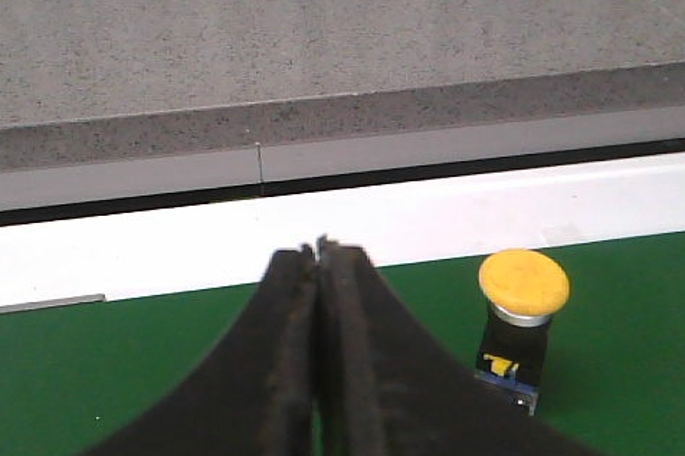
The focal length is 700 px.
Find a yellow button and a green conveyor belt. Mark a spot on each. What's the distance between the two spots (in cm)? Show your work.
Yellow button: at (524, 282), depth ~ 31.0 cm
Green conveyor belt: at (659, 366), depth ~ 35.9 cm
Difference in the image plane ~ 9.7 cm
Depth difference = 35.9 - 31.0 = 4.9 cm
Total distance = sqrt(difference in the image plane**2 + depth difference**2) = sqrt(9.7**2 + 4.9**2) = 10.9 cm
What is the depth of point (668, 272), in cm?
41.2
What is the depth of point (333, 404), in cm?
9.5
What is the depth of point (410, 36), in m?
0.628
